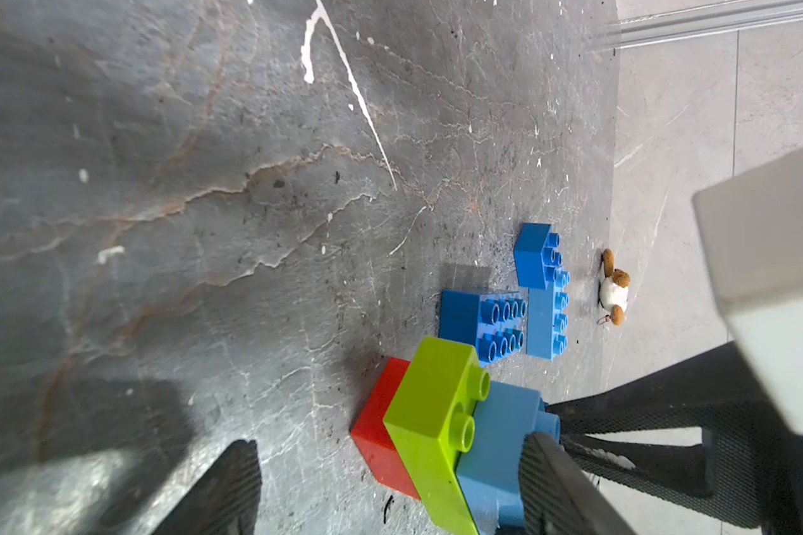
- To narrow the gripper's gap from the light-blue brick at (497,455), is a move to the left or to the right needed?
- Right.
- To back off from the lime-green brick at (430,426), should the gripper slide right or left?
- Left.
